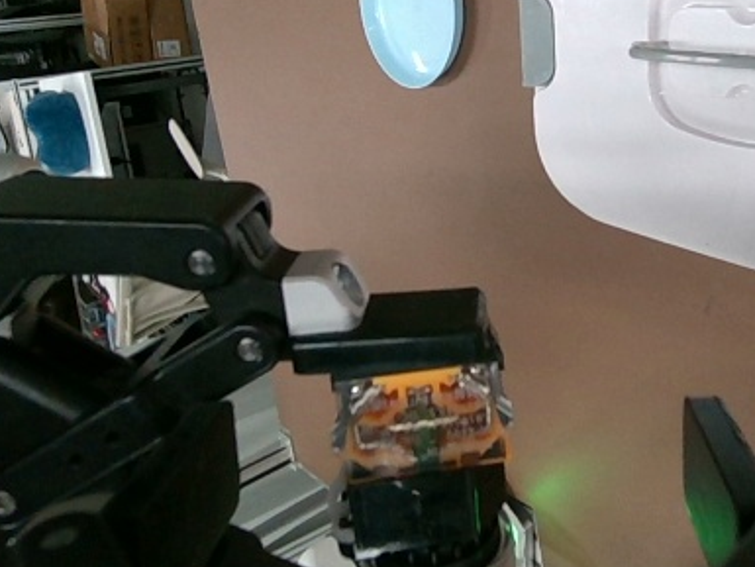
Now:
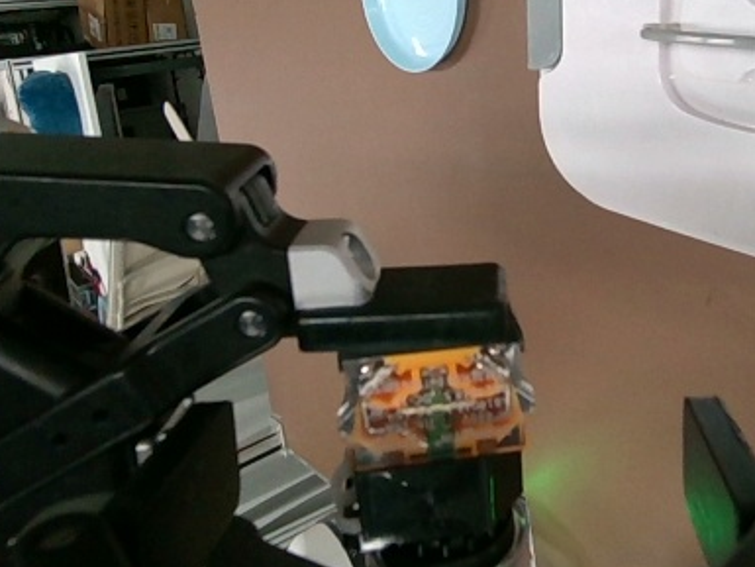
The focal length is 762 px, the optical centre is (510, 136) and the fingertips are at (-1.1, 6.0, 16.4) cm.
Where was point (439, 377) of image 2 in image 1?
[424, 395]
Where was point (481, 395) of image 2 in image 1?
[463, 411]
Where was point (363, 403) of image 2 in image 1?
[355, 420]
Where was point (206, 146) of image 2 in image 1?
[207, 183]
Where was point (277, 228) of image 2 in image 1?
[271, 260]
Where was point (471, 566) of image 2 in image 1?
out of view
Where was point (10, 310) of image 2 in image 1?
[28, 341]
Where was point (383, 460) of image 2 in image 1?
[374, 473]
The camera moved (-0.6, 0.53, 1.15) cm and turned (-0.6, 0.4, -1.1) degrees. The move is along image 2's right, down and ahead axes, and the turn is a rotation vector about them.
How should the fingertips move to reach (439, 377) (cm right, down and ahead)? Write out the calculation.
Same point in image 1: (424, 395)
Lens distortion: small
With the camera's turn undone = (424, 395) rotated by (0.6, -0.4, 1.1) degrees = (414, 385)
Disparity in x = 414 - 439 = -25 px
Pixels from centre = 414 - 510 = -96 px
Depth = (focal length * move right - pixels from centre * move ahead) / disparity = (762 * (-0.6) - (-96) * 1.15) / (-25) = (-457.2 - (-110.4)) / (-25) = -346.8 / (-25) = 13.9 cm
Right of the camera = (x - centre x) * depth / focal length = (439 - 510) * 13.9 / 762 = -1.3 cm
Down from the camera = (y - centre y) * depth / focal length = (377 - 136) * 13.9 / 762 = 4.4 cm
From the fingertips = (right, down, depth) - fingertips = (-1.3, 4.4, 13.9) - (-1.1, 6.0, 16.4) = (-0.2, -1.6, -2.5) cm
Between the fingers? no
